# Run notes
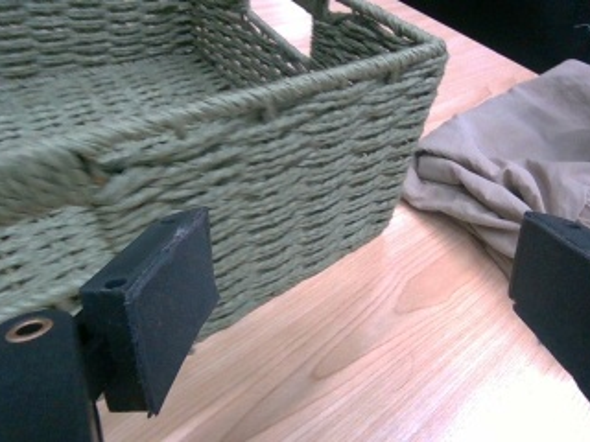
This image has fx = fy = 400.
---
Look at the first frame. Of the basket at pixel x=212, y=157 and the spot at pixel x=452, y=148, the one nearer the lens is the basket at pixel x=212, y=157.
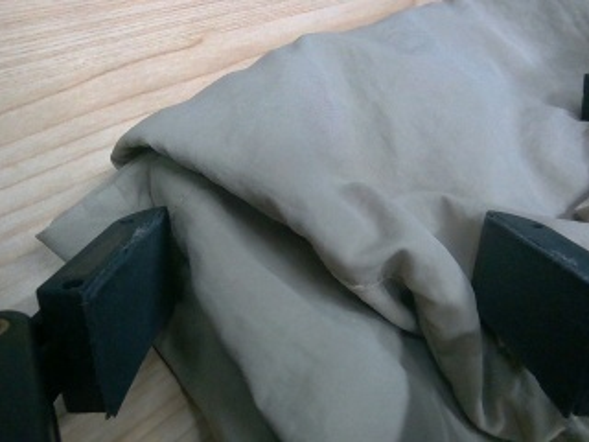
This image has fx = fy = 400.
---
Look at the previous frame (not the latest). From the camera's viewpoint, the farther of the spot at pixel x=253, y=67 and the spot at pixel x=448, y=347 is the spot at pixel x=253, y=67.
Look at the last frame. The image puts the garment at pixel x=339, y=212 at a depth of 3.2 inches.
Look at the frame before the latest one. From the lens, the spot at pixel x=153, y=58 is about 14.0 inches away.
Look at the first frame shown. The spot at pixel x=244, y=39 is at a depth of 11.9 inches.
